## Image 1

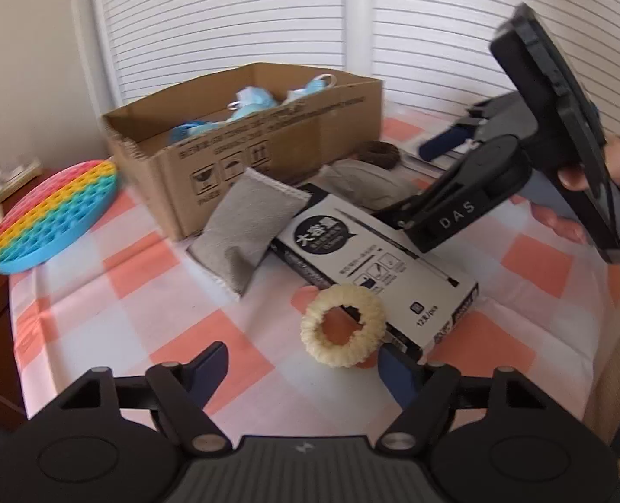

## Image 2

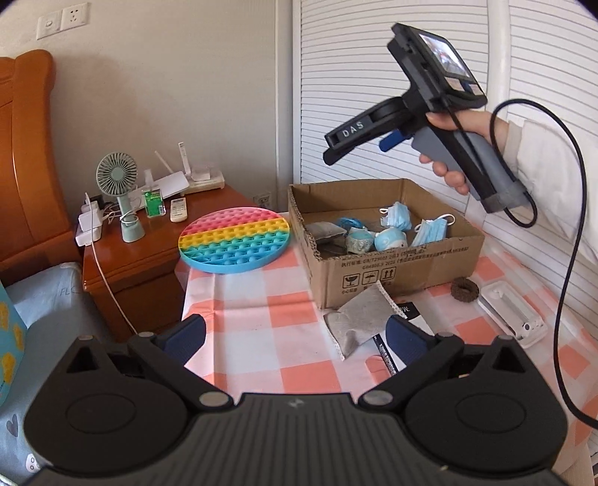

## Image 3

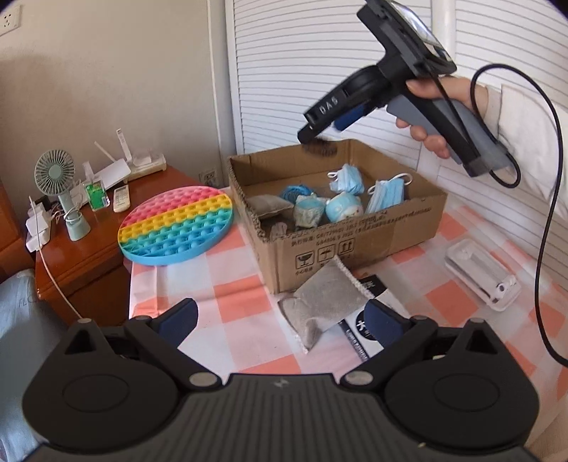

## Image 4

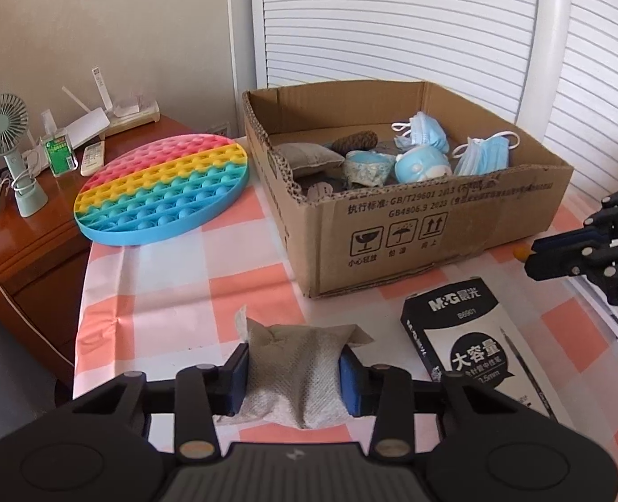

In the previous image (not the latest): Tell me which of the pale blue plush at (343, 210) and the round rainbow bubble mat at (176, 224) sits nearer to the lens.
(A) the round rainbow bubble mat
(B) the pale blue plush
B
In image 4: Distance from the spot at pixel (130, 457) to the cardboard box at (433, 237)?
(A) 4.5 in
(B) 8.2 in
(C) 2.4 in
B
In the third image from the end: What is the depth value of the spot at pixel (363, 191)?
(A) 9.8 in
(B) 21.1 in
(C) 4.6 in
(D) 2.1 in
B
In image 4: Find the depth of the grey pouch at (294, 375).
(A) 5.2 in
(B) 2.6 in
A
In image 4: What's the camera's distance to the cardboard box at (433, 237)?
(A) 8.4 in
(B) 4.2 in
A
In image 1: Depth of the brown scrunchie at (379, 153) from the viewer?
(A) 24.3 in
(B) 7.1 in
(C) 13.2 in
C
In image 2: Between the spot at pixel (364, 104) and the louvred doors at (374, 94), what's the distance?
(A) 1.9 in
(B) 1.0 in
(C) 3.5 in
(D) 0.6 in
A
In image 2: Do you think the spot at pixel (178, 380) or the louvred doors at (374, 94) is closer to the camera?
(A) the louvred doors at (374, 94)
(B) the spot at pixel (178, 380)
B
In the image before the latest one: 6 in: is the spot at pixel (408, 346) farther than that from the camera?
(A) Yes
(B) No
B
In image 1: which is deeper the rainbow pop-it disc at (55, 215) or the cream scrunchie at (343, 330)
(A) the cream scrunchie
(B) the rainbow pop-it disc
B
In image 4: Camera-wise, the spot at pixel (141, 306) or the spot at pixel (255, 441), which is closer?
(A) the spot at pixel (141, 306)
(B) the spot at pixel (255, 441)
B
